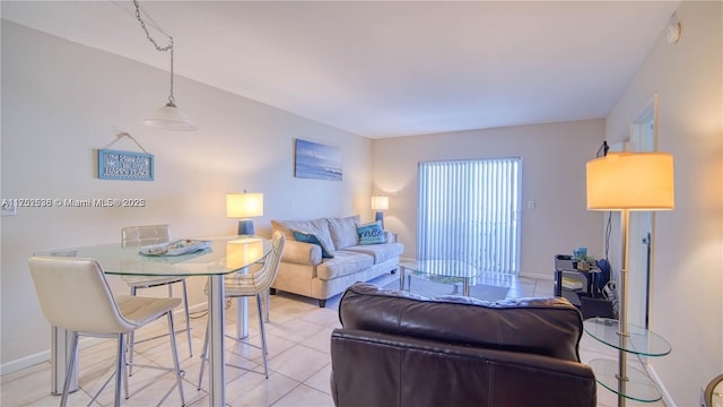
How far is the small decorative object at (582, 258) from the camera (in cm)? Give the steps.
Opposite edges: (582, 246), (582, 270)
True size ≈ 26.6 cm
Apparent size = 270 − 246 = 24 px
Focal length ≈ 320 px
Depth = focal length × true size ÷ apparent size = 320 × 26.6 ÷ 24 = 354.7 cm
